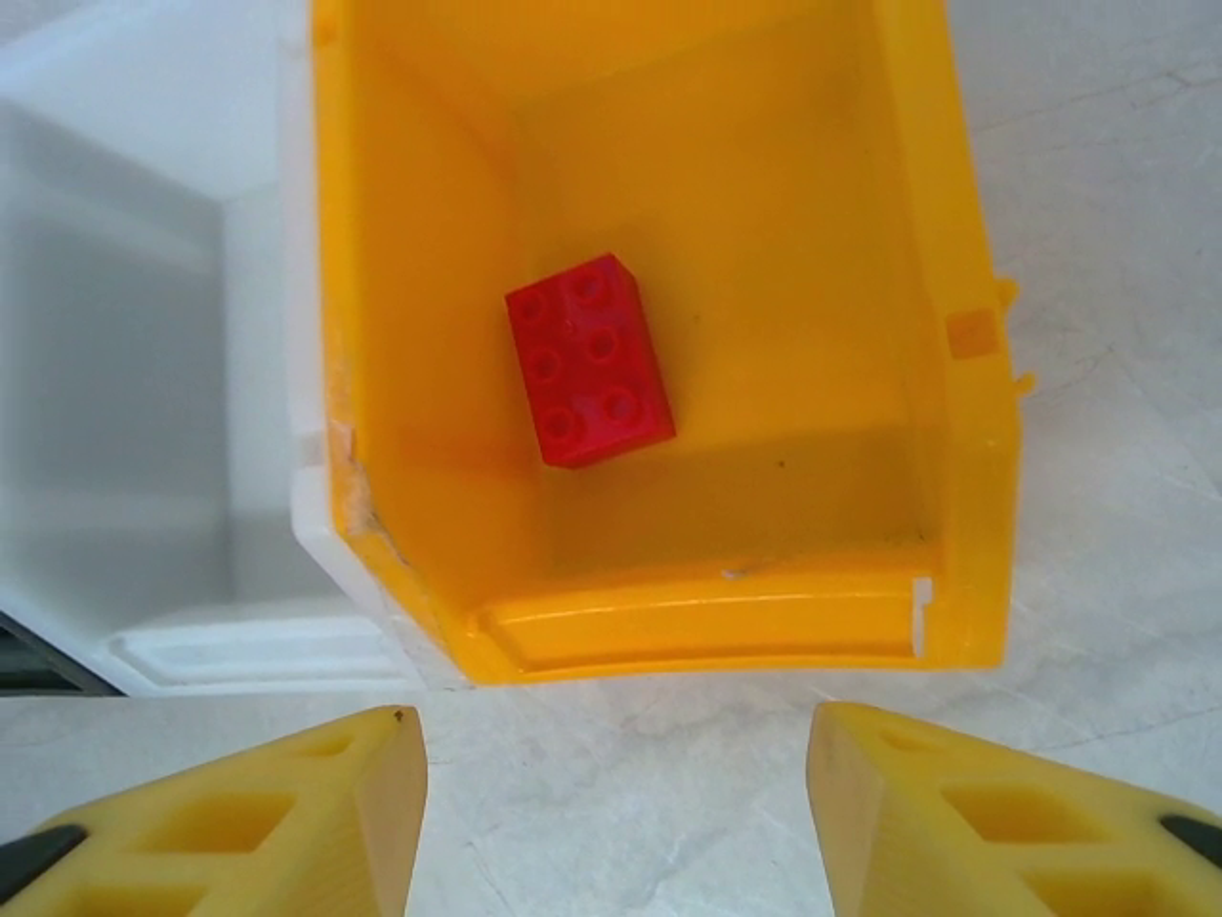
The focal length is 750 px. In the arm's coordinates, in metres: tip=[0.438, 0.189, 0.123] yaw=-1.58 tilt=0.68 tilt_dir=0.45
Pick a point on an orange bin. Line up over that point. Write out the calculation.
Orange bin: at (766, 157)
Spot straight below the gripper: (728, 669)
Error right in the image: about 0.009 m
Error up in the image: about 0.129 m
Image right, in the arm's axes = (cos(yaw), sin(yaw)) = (cos(-1.58), sin(-1.58)) = (-0.009, -1.000)
Image up, in the arm's axes = (-sin(yaw), cos(yaw)) = (1.000, -0.009)
Move = error right * image right + error up * image up = 0.009 * (-0.009, -1.000) + 0.129 * (1.000, -0.009) = (0.129, -0.010) m
Target = tip + move = (0.438, 0.189) + (0.129, -0.010) = (0.567, 0.179) m
Length of the move = sqrt(0.129^2 + (-0.010)^2) = 0.129 m
Lined up already (within 0.02 m)? 0.129 >= 0.02, so no
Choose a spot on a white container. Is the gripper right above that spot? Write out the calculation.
White container: at (155, 467)
Spot straight below the gripper: (728, 669)
Error right in the image: about -0.184 m
Error up in the image: about 0.055 m
Image right, in the arm's axes = (cos(yaw), sin(yaw)) = (cos(-1.58), sin(-1.58)) = (-0.009, -1.000)
Image up, in the arm's axes = (-sin(yaw), cos(yaw)) = (1.000, -0.009)
Move = error right * image right + error up * image up = -0.184 * (-0.009, -1.000) + 0.055 * (1.000, -0.009) = (0.057, 0.184) m
Target = tip + move = (0.438, 0.189) + (0.057, 0.184) = (0.495, 0.373) m
Length of the move = sqrt(0.057^2 + 0.184^2) = 0.193 m
Lined up (within 0.02 m)? 0.193 >= 0.02, so no
